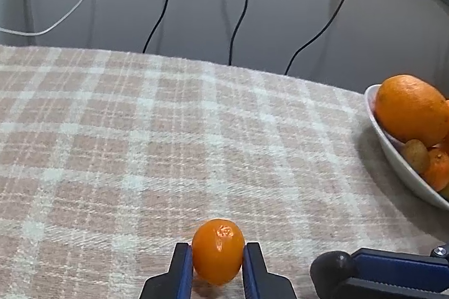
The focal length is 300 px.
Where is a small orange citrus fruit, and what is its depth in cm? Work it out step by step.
Pixel: (216, 258)
Edge pixels: (213, 286), (220, 218)
Size in pixels = √((220 - 213)² + (286 - 218)²) = 68 px
Physical size ≈ 2.9 cm
Depth = focal length · physical size / size in pixels = 300 · 2.9 / 68 = 12.8 cm
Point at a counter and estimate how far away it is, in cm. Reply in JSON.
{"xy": [28, 153], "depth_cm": 15.6}
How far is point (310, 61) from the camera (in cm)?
47.7
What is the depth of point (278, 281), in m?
0.09
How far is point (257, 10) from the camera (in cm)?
40.2
